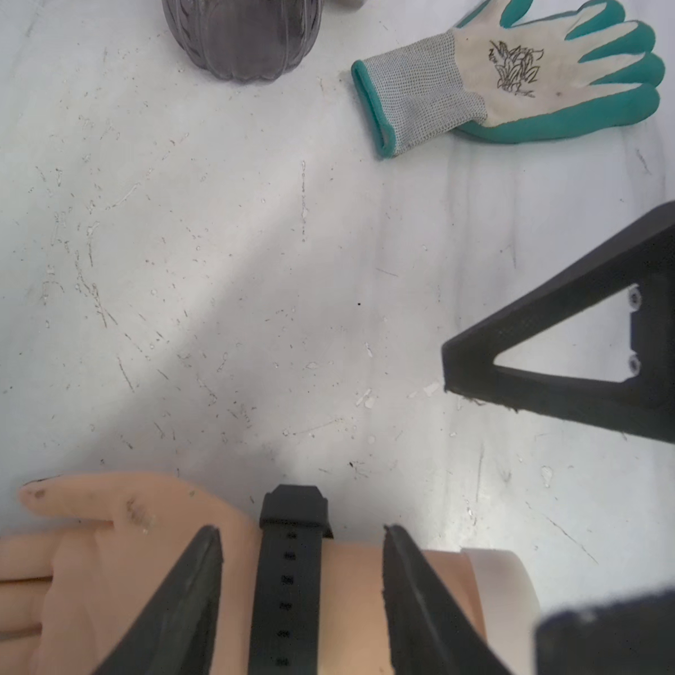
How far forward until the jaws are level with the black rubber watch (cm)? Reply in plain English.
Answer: The forward distance from the fingertips along the approach axis to the black rubber watch is 1.4 cm.
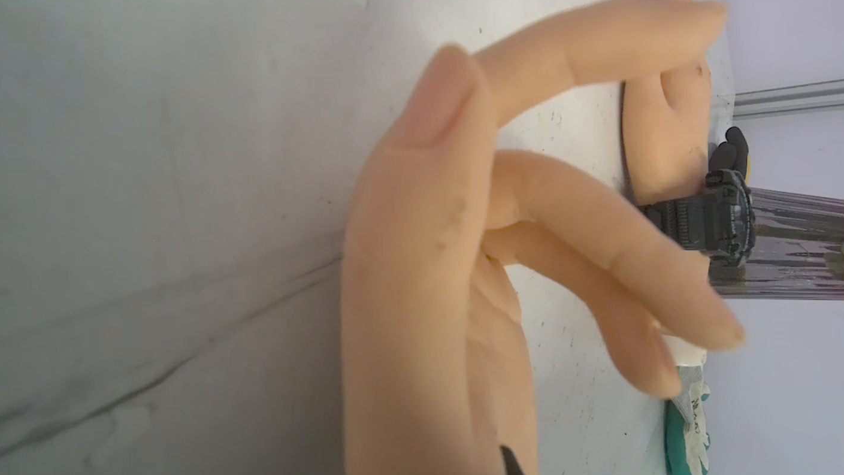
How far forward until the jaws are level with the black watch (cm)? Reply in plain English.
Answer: The forward distance from the fingertips along the approach axis to the black watch is 14.4 cm.
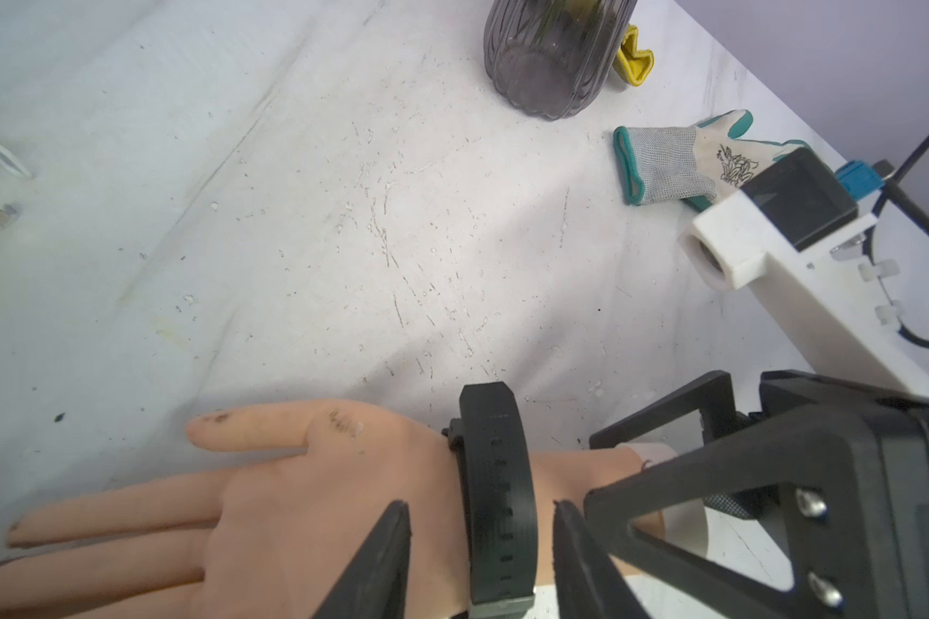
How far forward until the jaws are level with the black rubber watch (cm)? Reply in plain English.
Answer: The forward distance from the fingertips along the approach axis to the black rubber watch is 3.5 cm.
